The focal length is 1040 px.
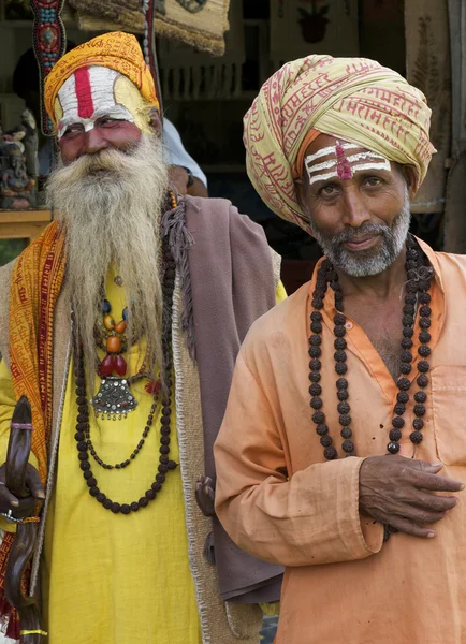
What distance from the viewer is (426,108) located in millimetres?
2338

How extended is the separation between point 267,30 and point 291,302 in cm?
499

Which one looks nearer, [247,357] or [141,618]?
[247,357]

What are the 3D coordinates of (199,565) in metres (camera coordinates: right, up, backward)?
(-0.10, -0.71, -3.04)

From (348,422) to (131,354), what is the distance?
1.14 metres

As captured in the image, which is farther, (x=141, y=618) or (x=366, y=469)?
(x=141, y=618)

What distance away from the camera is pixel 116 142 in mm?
3301

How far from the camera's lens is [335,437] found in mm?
2238

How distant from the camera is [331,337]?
7.55 ft

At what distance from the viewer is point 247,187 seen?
7.34 metres

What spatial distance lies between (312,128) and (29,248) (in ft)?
4.40

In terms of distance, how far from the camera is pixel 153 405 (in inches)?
124

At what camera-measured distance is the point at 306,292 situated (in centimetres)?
241

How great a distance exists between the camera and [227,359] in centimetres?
309

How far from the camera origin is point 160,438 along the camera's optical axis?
311 cm

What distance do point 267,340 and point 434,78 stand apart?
13.6ft

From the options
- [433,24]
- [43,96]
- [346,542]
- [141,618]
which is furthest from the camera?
[433,24]

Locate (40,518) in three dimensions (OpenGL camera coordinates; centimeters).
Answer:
(-58, -59, -310)

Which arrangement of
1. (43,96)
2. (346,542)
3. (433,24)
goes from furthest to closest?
(433,24) → (43,96) → (346,542)

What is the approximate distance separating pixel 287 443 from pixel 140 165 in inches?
52.1

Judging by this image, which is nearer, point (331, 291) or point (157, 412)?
point (331, 291)

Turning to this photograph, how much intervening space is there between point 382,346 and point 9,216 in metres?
2.81

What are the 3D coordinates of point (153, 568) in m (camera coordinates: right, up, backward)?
(-0.24, -0.73, -3.07)
